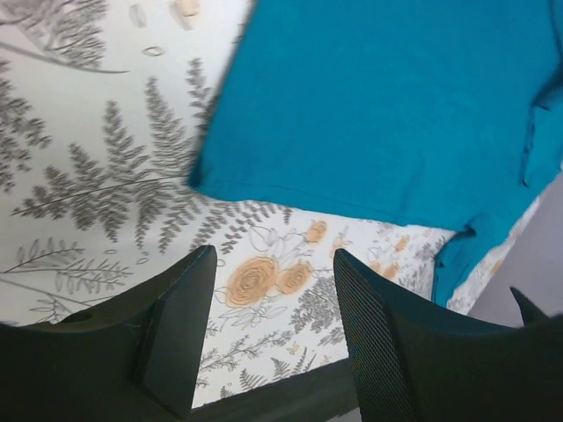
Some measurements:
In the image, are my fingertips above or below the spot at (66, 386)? above
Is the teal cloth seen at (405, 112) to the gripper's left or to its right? right
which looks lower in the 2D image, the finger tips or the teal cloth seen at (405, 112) the finger tips
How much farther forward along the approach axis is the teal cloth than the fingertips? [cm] 13 centimetres
